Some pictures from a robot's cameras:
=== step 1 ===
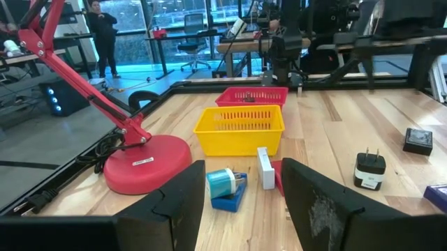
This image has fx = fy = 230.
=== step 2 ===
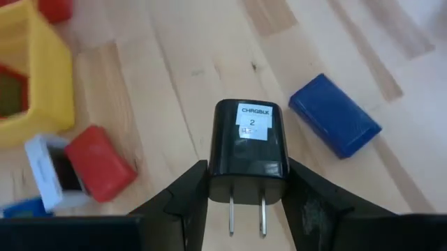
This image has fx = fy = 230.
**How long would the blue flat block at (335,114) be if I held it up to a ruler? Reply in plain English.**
That's around 61 mm.

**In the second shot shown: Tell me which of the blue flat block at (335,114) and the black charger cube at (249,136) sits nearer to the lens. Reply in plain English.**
It's the black charger cube.

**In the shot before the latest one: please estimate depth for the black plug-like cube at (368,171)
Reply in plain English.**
The camera is 293 mm from the black plug-like cube at (368,171).

